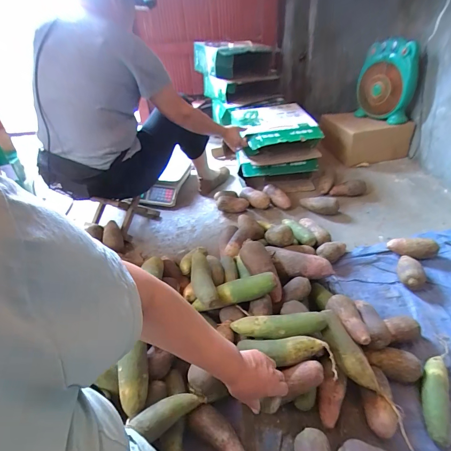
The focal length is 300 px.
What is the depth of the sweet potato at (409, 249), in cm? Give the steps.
Edges: (386, 247), (439, 247)
True size ≈ 18.3 cm
Size in the image = 439 - 386 = 53 px
Distance from the camera = focal length × true size / size in the image = 300 × 18.3 / 53 = 103.6 cm
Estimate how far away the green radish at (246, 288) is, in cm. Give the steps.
Edges: (218, 297), (277, 282)
True size ≈ 15.8 cm
Size in the image = √((277 - 218)² + (297 - 282)²) = 61 px
Distance from the camera = focal length × true size / size in the image = 300 × 15.8 / 61 = 77.7 cm
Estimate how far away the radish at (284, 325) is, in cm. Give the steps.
Edges: (232, 329), (327, 322)
True size ≈ 22.9 cm
Size in the image = √((327 - 232)² + (329 - 322)²) = 95 px
Distance from the camera = focal length × true size / size in the image = 300 × 22.9 / 95 = 72.3 cm
